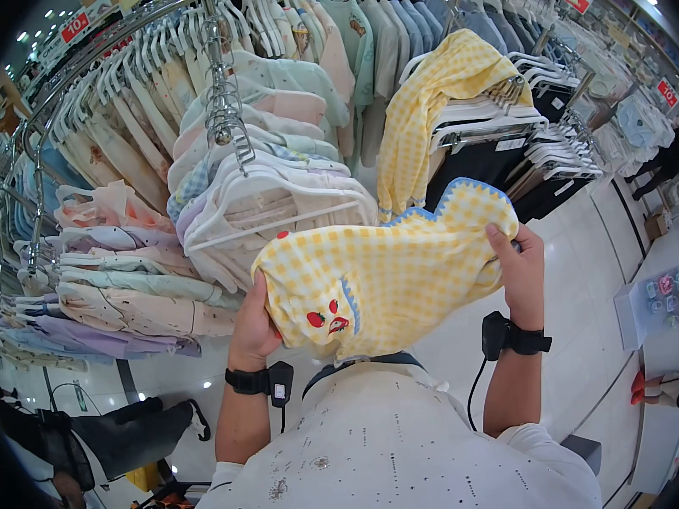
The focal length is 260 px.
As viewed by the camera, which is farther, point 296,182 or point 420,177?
point 420,177

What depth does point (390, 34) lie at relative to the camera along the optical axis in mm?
485

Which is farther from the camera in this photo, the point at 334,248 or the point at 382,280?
the point at 382,280

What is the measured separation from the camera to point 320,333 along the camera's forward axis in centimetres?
32.9

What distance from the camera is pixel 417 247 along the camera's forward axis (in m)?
0.33

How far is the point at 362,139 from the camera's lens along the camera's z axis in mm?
955

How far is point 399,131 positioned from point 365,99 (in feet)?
1.21

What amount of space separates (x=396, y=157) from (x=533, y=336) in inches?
15.58

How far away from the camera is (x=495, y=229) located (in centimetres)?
28.4

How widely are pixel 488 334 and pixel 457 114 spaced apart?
1.279 ft

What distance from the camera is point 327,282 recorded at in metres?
0.33

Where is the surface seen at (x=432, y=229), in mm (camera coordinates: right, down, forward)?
(127, -33, 340)

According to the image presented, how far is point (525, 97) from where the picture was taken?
15.54 inches

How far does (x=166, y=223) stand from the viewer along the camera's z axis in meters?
0.62

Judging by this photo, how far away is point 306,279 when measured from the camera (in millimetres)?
312

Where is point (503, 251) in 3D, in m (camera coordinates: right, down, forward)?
(0.197, -0.003, 0.271)

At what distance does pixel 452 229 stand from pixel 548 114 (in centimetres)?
67.2

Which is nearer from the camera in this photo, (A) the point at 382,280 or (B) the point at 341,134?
(A) the point at 382,280

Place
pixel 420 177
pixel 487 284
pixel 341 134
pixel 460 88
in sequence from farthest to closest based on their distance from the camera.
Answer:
pixel 341 134
pixel 420 177
pixel 460 88
pixel 487 284

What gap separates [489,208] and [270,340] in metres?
0.35

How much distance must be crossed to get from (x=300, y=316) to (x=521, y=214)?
0.93 meters

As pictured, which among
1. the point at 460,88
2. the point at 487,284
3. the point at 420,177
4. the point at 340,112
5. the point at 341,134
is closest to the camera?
the point at 487,284

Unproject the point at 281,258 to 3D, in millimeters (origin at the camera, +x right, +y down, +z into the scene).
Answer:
(-70, 5, 309)
